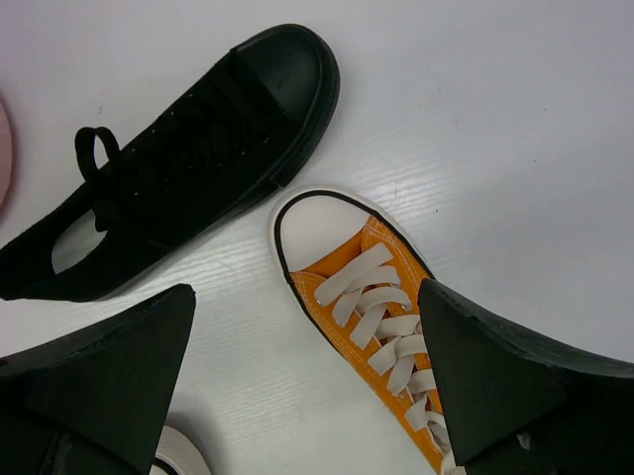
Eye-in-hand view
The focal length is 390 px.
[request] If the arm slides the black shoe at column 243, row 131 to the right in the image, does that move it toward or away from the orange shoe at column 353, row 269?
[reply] Toward.
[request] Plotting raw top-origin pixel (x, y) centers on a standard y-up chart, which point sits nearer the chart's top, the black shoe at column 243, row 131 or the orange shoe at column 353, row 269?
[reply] The orange shoe.
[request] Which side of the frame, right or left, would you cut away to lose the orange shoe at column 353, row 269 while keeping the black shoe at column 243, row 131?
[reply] Right.
